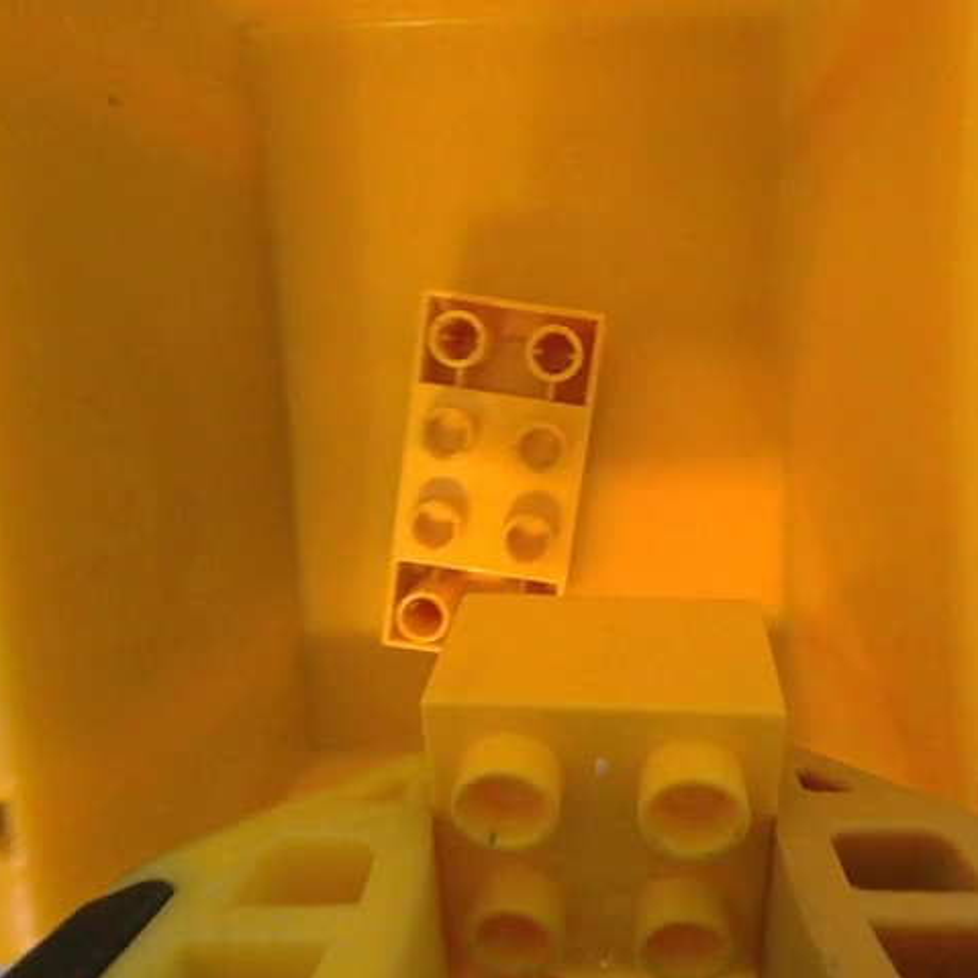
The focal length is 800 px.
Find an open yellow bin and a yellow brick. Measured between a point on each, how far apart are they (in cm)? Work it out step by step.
Open yellow bin: pixel (131, 409), depth: about 10.8 cm
Yellow brick: pixel (603, 705), depth: about 6.8 cm
Offset in the image plane: about 7.0 cm
Depth offset = 10.8 - 6.8 = 4.0 cm
Straight-line distance = sqrt(offset in the image plane^2 + depth offset^2) = sqrt(7.0^2 + 4.0^2) = 8.1 cm
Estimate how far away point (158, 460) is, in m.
0.114
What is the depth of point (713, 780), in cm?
6.7
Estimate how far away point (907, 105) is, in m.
0.090
